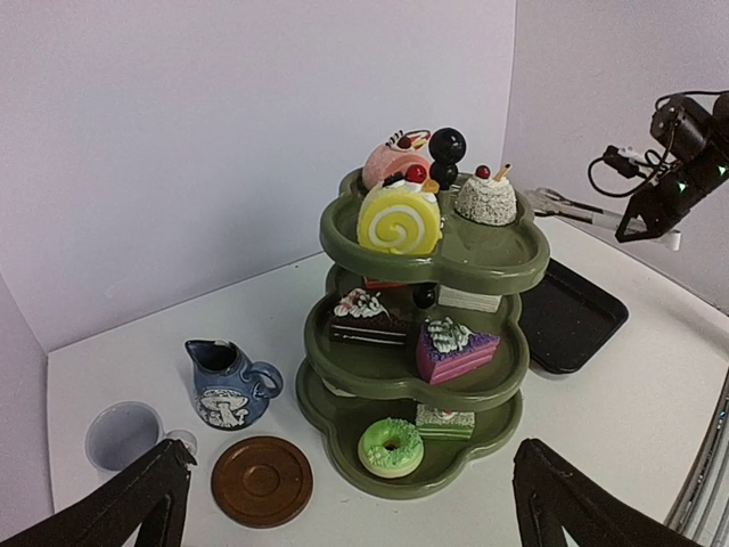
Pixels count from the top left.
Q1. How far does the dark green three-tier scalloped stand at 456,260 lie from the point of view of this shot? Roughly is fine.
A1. 26 centimetres, roughly.

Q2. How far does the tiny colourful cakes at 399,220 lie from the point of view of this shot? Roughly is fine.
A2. 26 centimetres, roughly.

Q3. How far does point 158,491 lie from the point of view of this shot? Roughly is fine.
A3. 8 centimetres, roughly.

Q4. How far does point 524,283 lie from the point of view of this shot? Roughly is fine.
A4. 25 centimetres, roughly.

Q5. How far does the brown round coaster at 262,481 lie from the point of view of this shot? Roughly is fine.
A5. 36 centimetres, roughly.

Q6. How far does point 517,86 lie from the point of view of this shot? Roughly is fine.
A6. 86 centimetres, roughly.

